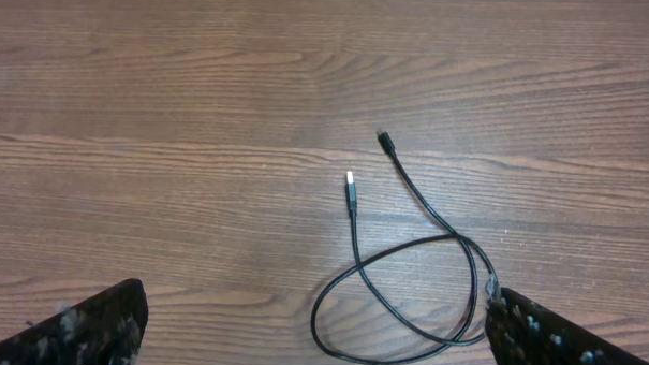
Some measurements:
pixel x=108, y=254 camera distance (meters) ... 0.385
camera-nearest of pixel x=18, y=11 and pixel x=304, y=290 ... pixel x=304, y=290
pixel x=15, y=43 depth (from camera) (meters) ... 0.450
